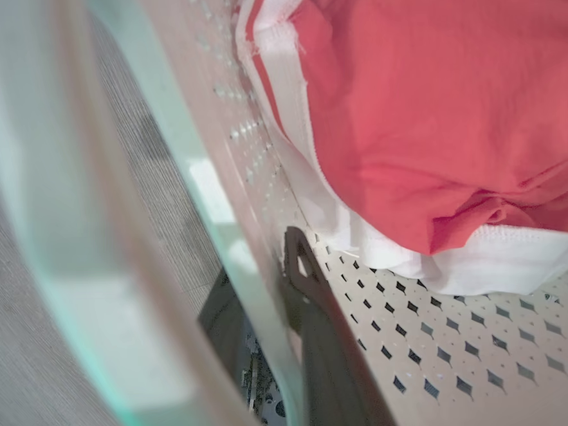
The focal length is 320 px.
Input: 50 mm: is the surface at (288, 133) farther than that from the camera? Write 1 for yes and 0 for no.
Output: 1
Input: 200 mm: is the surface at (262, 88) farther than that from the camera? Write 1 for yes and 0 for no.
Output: 0
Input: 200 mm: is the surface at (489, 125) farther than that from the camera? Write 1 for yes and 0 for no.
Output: 0
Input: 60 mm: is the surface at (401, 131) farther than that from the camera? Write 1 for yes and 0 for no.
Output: 1
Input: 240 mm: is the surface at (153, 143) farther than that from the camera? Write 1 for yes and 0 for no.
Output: 1
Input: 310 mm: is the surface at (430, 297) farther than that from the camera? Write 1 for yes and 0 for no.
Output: 0
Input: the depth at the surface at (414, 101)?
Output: 108 mm.
